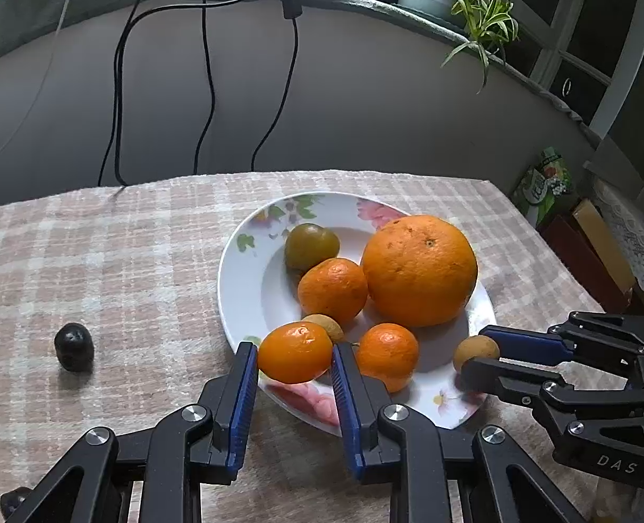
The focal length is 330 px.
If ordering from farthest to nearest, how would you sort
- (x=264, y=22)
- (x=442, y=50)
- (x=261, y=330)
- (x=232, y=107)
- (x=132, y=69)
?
(x=442, y=50), (x=232, y=107), (x=264, y=22), (x=132, y=69), (x=261, y=330)

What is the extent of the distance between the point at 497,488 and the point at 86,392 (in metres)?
0.177

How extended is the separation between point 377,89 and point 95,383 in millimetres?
468

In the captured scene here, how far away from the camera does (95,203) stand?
21.3 cm

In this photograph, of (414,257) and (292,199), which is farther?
(292,199)

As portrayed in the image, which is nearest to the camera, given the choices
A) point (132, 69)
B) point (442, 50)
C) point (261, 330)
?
point (261, 330)

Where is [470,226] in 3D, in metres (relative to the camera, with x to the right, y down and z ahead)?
(0.169, -0.040, 0.341)

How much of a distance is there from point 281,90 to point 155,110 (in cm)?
16.0

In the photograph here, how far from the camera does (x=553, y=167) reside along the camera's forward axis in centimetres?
65.2

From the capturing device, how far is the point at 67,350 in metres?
0.119

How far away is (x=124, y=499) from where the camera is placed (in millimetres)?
54

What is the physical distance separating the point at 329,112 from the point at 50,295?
398 millimetres

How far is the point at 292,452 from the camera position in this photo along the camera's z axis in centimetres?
13.9

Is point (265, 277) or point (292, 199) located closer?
point (265, 277)

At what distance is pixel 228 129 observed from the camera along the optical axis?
1.258ft

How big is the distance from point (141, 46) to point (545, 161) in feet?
2.875

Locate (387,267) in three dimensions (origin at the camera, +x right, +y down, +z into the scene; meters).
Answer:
(0.037, 0.003, 0.181)

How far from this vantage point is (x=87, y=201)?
213mm

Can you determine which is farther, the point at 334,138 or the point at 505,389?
the point at 334,138

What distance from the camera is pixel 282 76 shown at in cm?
35.7

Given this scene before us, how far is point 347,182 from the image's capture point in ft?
1.071

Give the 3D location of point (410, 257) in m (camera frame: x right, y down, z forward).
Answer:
(0.049, -0.003, 0.177)

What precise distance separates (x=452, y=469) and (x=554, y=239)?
0.865 metres
